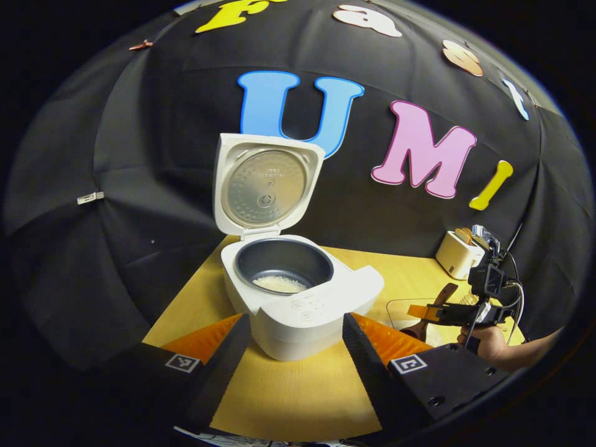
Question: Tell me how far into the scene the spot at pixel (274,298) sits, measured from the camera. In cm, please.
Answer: 29.2 cm

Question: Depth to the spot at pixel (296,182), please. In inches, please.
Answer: 17.9 in

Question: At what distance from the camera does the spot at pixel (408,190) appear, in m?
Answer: 0.574 m

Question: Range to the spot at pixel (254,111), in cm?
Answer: 44.7 cm

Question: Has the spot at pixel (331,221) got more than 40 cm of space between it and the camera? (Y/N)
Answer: Y

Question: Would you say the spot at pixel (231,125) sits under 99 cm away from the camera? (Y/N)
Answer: Y

